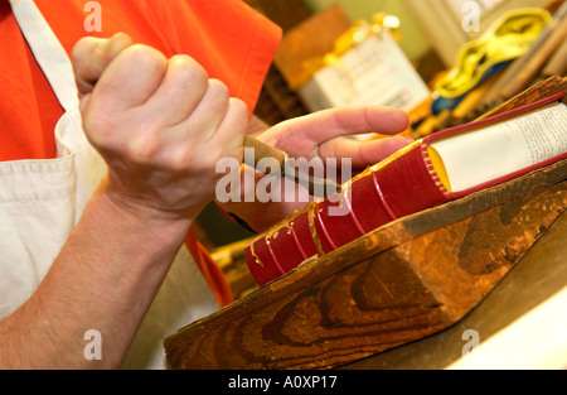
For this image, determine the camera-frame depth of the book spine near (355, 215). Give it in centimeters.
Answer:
69.7 centimeters
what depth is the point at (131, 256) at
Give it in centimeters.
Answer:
67.8 centimeters
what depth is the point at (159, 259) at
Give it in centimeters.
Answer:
68.8 centimeters
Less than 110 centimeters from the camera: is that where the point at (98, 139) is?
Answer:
yep
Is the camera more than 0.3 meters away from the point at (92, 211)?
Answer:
yep
